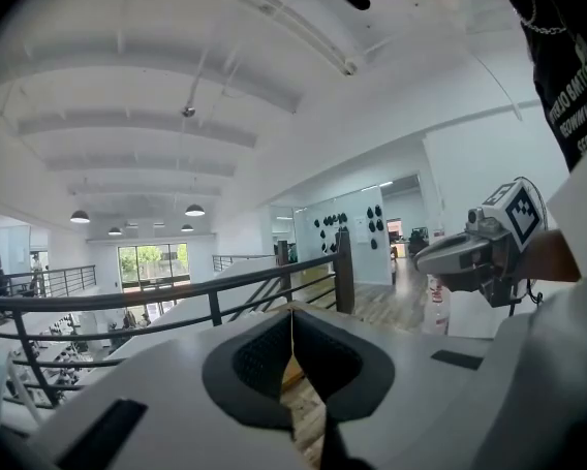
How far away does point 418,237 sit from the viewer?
15.908ft

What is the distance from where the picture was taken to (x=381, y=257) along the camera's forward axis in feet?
10.931

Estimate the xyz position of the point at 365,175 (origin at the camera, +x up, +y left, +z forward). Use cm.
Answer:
(138.7, -166.6, 330.9)

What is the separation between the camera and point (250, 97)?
6.310ft

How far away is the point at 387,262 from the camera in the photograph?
324.5cm

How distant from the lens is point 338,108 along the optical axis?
5.856 ft

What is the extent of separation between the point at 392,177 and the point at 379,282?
8.012 feet

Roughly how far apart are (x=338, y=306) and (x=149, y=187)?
19.943 feet

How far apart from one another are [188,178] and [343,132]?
4598 mm

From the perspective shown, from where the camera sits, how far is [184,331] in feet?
5.733

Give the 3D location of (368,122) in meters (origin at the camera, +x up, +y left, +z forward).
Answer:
(1.341, -0.899, 1.523)

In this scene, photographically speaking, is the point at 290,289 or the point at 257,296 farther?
the point at 257,296

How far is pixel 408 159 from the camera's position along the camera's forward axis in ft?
8.785

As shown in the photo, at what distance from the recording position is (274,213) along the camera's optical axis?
482.6cm

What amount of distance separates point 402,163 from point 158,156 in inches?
226.60

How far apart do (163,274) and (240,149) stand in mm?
5840

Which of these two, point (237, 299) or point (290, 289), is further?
point (237, 299)

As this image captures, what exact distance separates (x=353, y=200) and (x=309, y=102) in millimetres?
2488

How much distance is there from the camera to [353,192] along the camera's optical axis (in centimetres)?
378.6

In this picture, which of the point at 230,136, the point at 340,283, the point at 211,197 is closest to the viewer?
the point at 340,283

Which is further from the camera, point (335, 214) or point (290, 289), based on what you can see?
point (335, 214)

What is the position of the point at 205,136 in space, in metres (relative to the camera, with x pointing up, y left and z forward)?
(2.069, 1.842, 2.680)

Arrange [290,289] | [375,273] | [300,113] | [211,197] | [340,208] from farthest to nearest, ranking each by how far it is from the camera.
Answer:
1. [211,197]
2. [340,208]
3. [375,273]
4. [300,113]
5. [290,289]
